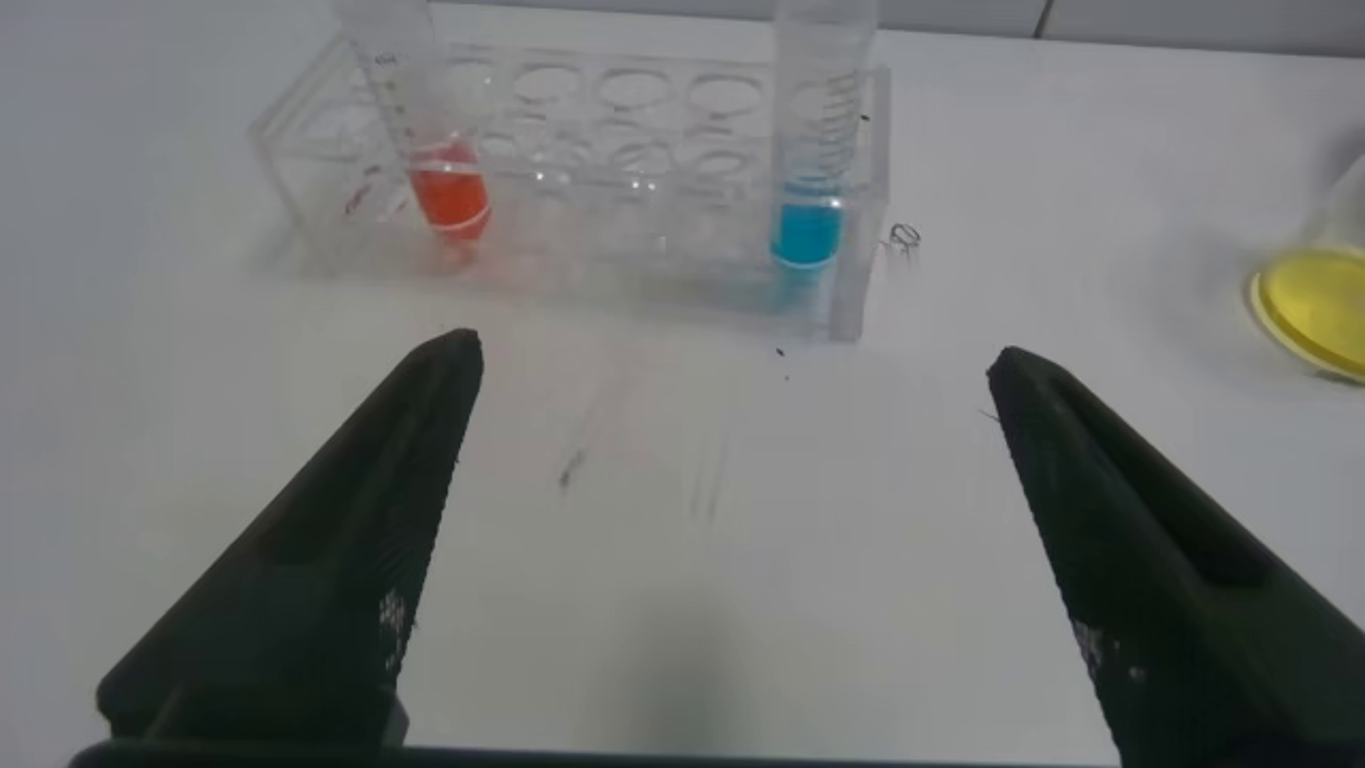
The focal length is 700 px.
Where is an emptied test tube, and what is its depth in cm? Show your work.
Position in the image: (807, 171)
Edge pixels: (772, 133), (856, 134)
Apparent size = √((856 − 772)² + (134 − 133)²) = 84 px
Actual size ≈ 2.7 cm
Depth = focal length × actual size / apparent size = 700 × 2.7 / 84 = 22.5 cm
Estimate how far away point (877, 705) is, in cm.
20.3
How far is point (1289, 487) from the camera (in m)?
0.239
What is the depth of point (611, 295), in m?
0.304
